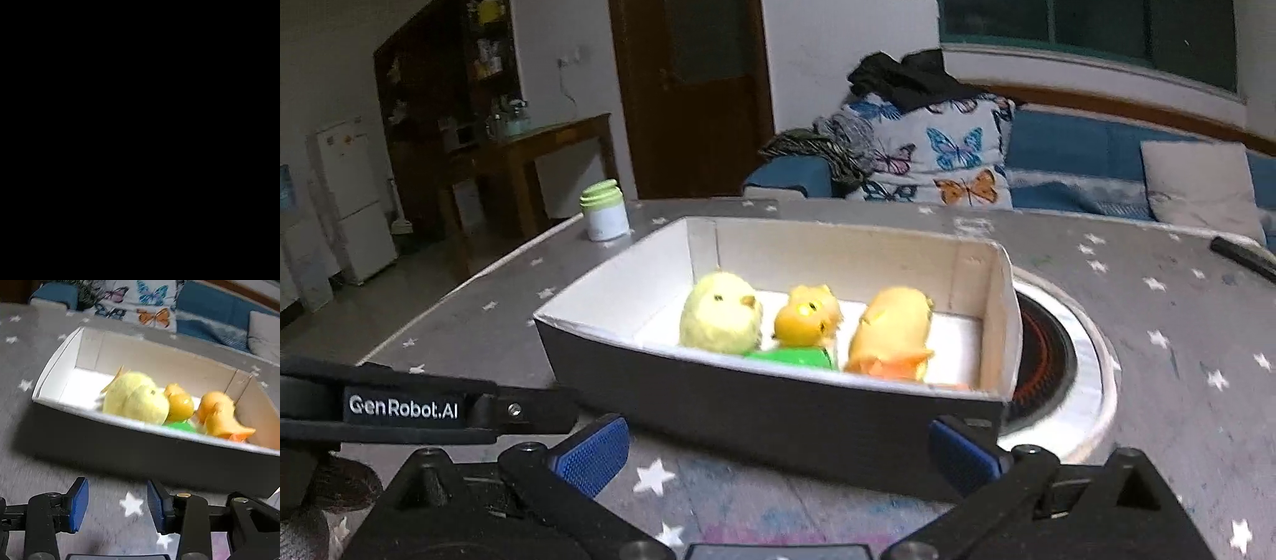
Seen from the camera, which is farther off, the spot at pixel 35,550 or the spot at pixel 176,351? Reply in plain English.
Of the spot at pixel 35,550 and the spot at pixel 176,351, the one farther from the camera is the spot at pixel 176,351.
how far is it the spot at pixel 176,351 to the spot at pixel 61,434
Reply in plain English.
The spot at pixel 176,351 and the spot at pixel 61,434 sit about 224 millimetres from each other.
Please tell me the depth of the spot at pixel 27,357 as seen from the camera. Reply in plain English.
Measured from the camera, the spot at pixel 27,357 is 392 millimetres away.
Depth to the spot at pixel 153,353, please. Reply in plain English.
The spot at pixel 153,353 appears at a camera distance of 373 millimetres.
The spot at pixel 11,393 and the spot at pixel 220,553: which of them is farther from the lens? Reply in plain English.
Of the spot at pixel 11,393 and the spot at pixel 220,553, the more remote from the camera is the spot at pixel 11,393.
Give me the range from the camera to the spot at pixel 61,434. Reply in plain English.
In this image, the depth of the spot at pixel 61,434 is roughly 224 millimetres.
